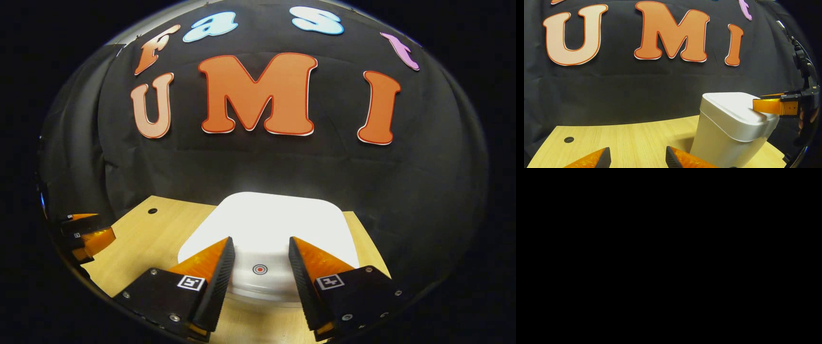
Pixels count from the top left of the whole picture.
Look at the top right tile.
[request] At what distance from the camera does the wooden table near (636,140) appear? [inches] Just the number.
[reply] 19.1
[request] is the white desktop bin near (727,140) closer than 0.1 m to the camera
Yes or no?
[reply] No.
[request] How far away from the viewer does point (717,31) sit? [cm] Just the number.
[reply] 60.2
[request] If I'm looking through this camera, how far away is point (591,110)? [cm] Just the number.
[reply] 48.0
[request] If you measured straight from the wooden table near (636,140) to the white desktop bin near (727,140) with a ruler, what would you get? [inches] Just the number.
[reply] 16.5
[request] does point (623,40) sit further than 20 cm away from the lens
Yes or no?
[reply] Yes.
